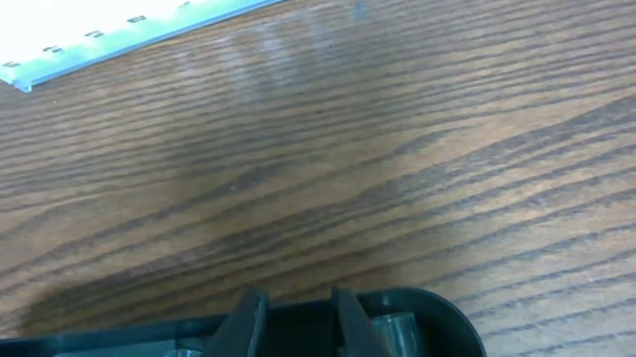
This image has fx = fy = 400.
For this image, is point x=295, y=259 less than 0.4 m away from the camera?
Yep.
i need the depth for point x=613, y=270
About 0.154 m from the camera.
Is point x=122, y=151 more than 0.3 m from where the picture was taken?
Nope.
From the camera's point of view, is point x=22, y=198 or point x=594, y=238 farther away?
Point x=22, y=198, I'd say.
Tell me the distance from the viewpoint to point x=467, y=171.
Around 0.170 m.
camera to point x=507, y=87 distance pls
0.181 m or so.
